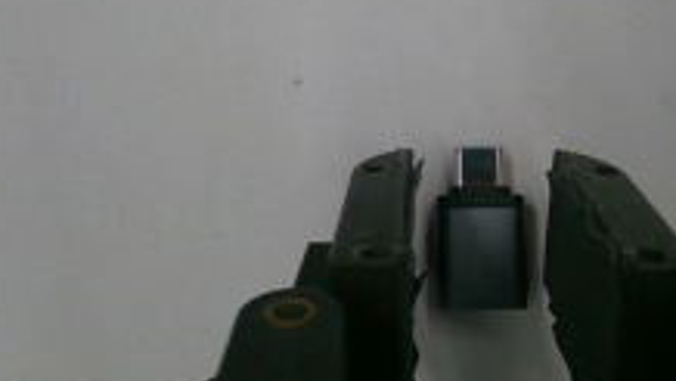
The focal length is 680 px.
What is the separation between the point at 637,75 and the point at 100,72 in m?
0.096

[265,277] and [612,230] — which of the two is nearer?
[612,230]

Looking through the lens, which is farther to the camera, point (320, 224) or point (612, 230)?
point (320, 224)

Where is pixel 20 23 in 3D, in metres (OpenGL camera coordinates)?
(-0.058, 0.031, -0.130)

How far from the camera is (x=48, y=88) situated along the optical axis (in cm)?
12.8

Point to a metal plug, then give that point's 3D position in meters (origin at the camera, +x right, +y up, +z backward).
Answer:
(479, 255), at (0.023, -0.010, -0.107)

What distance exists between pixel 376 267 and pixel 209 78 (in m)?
0.065

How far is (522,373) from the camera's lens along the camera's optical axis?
110mm

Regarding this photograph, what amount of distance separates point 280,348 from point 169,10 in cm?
8.2

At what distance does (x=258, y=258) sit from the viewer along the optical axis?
119mm

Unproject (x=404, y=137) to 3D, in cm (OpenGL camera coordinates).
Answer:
(1.2, 0.9, -11.7)

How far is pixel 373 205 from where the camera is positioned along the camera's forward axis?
83mm

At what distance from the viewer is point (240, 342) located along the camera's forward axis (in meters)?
0.065

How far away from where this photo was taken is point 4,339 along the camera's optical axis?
12.4 cm

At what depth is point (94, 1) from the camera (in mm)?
128

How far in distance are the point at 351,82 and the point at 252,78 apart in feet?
0.058

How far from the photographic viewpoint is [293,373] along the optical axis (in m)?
0.060
